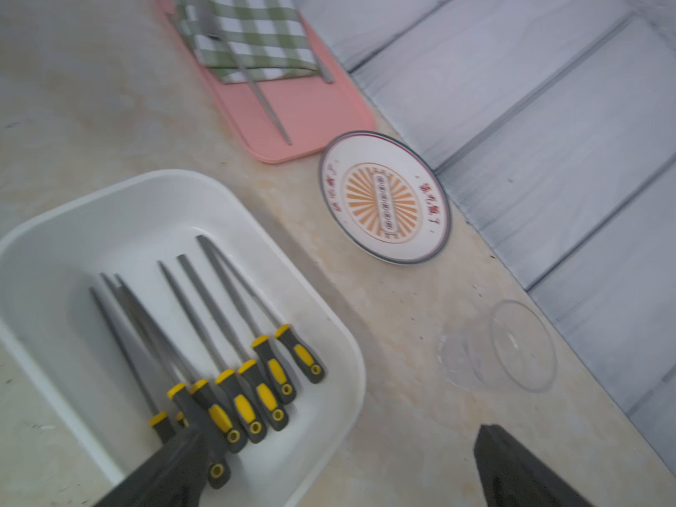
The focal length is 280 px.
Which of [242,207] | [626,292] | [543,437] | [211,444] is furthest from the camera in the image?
[626,292]

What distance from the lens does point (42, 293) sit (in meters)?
0.197

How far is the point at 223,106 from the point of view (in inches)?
14.14

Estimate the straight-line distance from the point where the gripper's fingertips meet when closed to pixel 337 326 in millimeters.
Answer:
139

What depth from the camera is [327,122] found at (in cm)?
40.9

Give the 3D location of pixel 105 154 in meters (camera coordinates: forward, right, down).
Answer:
(0.290, -0.229, -0.090)

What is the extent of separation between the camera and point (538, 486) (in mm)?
63

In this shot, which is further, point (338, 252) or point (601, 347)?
point (601, 347)

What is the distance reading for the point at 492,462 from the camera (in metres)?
0.081

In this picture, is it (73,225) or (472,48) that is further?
(472,48)

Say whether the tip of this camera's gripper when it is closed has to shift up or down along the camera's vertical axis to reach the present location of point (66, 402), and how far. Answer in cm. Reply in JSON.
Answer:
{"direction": "down", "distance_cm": 2.3}

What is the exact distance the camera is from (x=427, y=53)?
1.366 ft

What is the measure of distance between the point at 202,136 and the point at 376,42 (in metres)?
0.304

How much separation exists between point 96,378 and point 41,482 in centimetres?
6.3

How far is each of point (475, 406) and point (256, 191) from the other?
33.9cm

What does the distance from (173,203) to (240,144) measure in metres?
0.126

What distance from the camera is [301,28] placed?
437 millimetres

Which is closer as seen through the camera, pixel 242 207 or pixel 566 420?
pixel 242 207

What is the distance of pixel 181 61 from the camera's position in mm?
371

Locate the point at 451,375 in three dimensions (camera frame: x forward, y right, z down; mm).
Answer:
(306, 125, 126)

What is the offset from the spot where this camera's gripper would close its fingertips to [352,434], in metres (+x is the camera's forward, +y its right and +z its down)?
(0.169, 0.011, 0.105)

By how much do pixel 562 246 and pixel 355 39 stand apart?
0.433m

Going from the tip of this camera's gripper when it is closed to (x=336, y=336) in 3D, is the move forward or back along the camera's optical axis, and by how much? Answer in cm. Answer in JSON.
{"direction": "forward", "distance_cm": 14.8}

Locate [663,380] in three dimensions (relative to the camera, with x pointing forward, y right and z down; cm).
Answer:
(36.3, 43.7, 15.8)

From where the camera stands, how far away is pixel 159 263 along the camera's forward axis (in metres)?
0.263

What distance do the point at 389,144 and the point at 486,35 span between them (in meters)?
0.178

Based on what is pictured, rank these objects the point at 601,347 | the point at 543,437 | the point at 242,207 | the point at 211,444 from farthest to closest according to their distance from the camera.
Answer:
the point at 601,347
the point at 543,437
the point at 242,207
the point at 211,444
